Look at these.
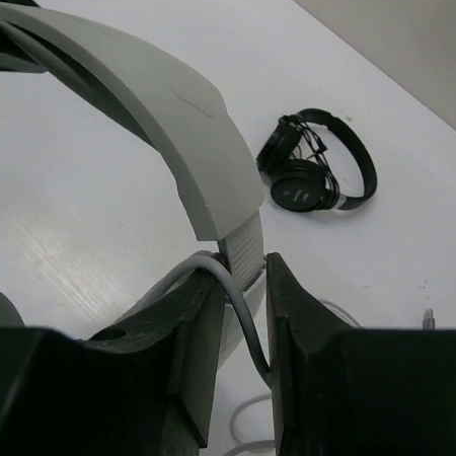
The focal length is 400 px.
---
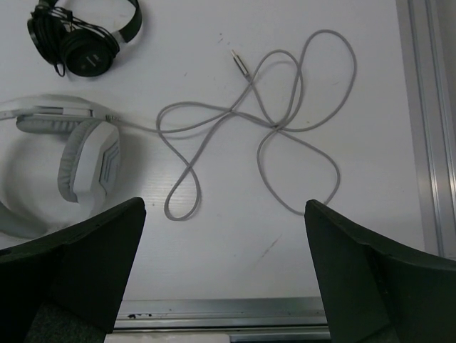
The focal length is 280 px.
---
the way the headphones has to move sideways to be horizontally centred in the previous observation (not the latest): left.
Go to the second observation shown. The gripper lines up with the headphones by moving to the left.
